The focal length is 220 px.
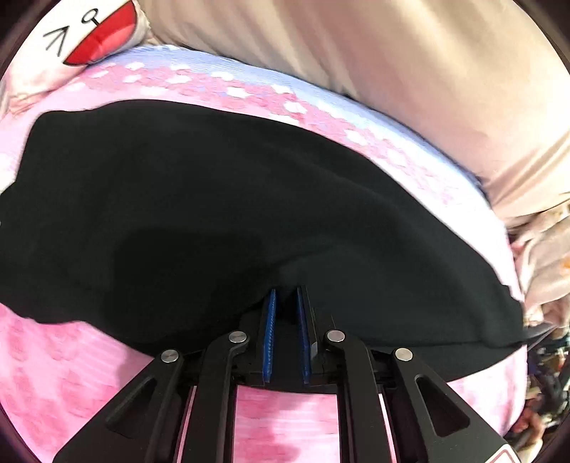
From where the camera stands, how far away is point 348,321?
0.448 feet

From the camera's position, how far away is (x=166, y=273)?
0.111 metres

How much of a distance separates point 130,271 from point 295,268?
101 mm

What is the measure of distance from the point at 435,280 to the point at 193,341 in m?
0.217

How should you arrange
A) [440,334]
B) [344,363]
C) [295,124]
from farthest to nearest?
[295,124] → [440,334] → [344,363]

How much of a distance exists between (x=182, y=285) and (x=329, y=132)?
272mm

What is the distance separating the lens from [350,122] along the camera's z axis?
0.327 metres

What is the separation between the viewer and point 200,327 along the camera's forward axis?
0.346 ft

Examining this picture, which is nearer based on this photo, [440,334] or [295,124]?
[440,334]

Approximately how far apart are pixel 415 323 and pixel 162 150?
0.802 ft

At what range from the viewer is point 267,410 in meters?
0.102

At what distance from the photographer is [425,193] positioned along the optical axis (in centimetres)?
30.9

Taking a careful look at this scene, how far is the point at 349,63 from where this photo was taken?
0.287 metres

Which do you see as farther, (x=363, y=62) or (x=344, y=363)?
(x=363, y=62)

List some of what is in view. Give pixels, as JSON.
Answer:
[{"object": "cat-face cushion", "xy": [82, 39]}]

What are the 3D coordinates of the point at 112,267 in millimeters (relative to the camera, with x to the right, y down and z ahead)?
(-101, 16, 98)

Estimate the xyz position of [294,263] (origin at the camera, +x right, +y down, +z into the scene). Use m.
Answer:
(0.005, 0.015, 0.138)

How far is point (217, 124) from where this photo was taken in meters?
0.164
